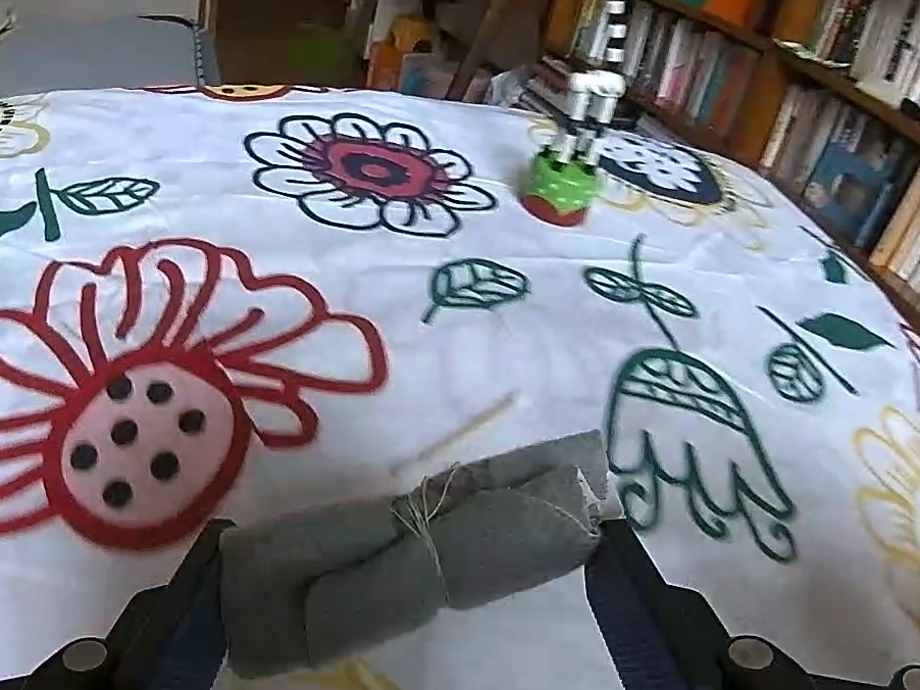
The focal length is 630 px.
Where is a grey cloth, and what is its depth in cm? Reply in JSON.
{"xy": [313, 587], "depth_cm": 10.7}
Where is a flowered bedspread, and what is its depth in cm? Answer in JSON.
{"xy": [240, 301], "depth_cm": 26.1}
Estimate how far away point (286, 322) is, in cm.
25.8
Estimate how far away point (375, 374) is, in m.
0.247
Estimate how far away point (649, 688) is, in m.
0.081
